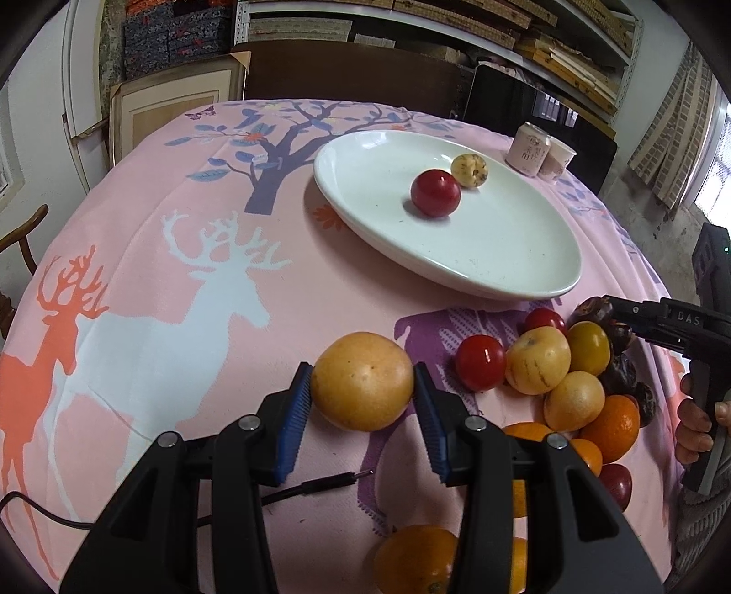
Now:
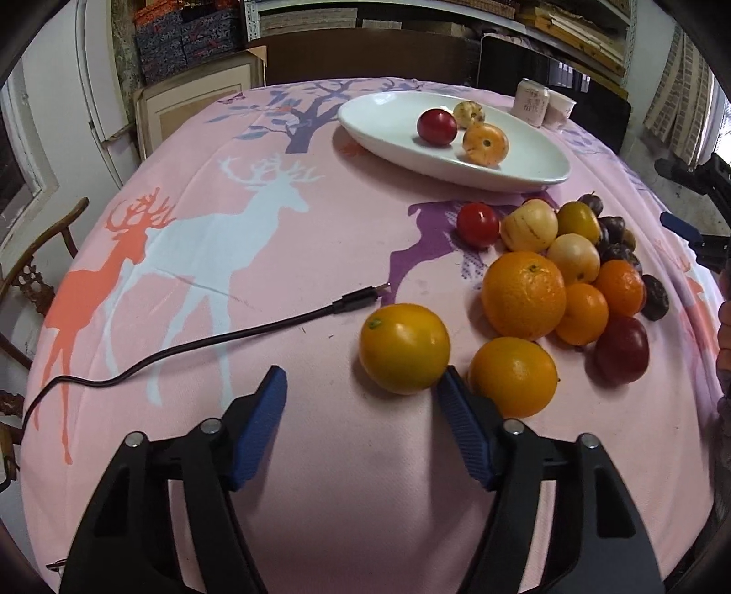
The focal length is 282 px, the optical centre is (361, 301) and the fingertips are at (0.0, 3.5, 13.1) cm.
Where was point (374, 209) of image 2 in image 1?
[353, 325]
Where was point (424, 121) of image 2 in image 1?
[420, 186]
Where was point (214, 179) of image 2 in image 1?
[154, 251]
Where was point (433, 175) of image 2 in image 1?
[430, 278]
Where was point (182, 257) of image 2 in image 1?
[118, 382]
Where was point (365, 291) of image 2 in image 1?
[342, 478]
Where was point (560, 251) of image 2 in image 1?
[567, 396]
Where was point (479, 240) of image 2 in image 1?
[480, 387]
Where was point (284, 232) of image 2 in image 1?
[237, 363]
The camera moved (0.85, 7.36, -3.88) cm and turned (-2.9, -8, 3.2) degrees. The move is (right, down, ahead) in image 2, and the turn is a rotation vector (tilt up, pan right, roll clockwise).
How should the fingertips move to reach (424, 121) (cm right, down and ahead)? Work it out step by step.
Match in image 1: (420, 186)
Lens distortion: too large to triangulate
Depth by eye ≈ 23.3 cm
Right of the camera ≈ 6.2 cm
Down from the camera ≈ -17.8 cm
Offset = (right, down, depth) - fingertips = (6.2, -17.8, 23.3) - (0.0, 3.5, 13.1) = (6.2, -21.3, 10.2) cm
Would closing now pinch that exact spot? no
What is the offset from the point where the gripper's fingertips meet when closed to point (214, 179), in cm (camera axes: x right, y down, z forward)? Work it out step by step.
Match in image 1: (154, 251)
Lens distortion: too large to triangulate
Depth by eye ≈ 21.4 cm
Right of the camera ≈ -13.4 cm
Down from the camera ≈ -11.1 cm
Offset = (right, down, depth) - fingertips = (-13.4, -11.1, 21.4) - (0.0, 3.5, 13.1) = (-13.4, -14.6, 8.3) cm
Would closing now pinch that exact spot? no
